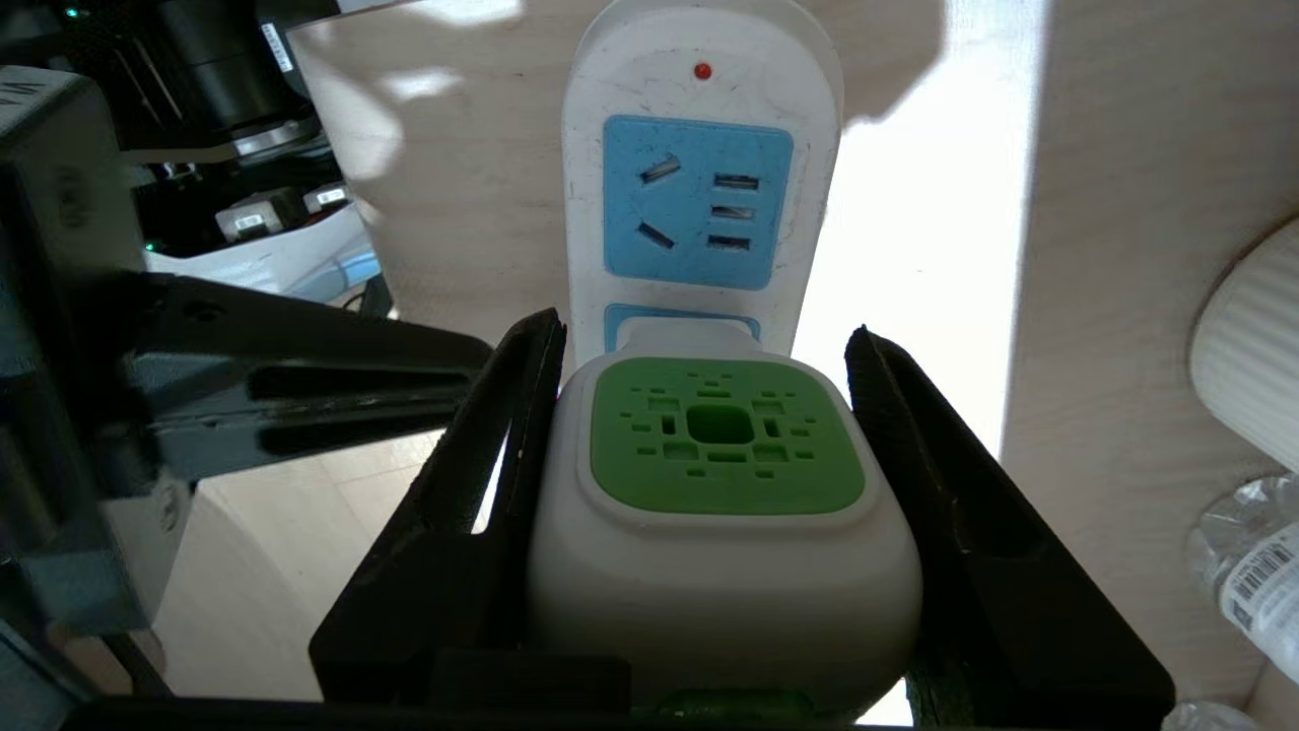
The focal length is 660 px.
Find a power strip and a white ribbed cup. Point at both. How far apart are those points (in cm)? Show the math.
Power strip: at (656, 128), depth ≈ 11.5 cm
White ribbed cup: at (1246, 331), depth ≈ 20.9 cm
Difference across the image ≈ 19.3 cm
Depth difference = 20.9 − 11.5 = 9.4 cm
Distance = √(difference across the image² + depth difference²) = √(19.3² + 9.4²) = 21.5 cm
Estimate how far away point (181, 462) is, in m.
0.144
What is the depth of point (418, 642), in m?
0.062
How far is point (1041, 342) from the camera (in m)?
0.228
